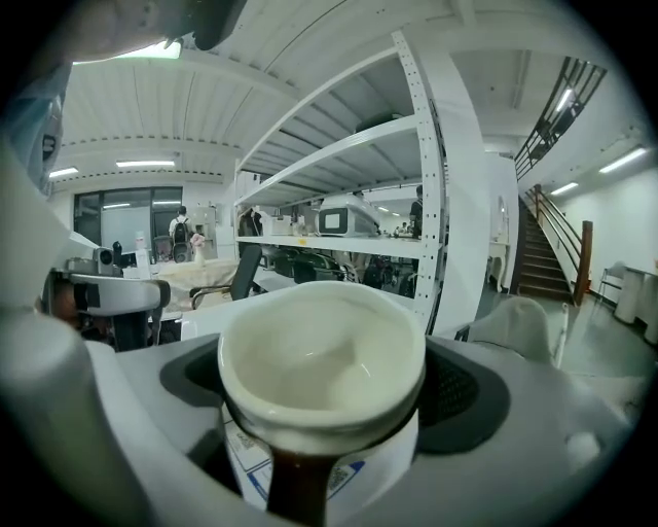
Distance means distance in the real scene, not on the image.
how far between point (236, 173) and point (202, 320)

Straight line: 201.6 cm.

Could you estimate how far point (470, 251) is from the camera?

Roughly 60.5 cm from the viewpoint.

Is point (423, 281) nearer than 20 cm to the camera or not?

no

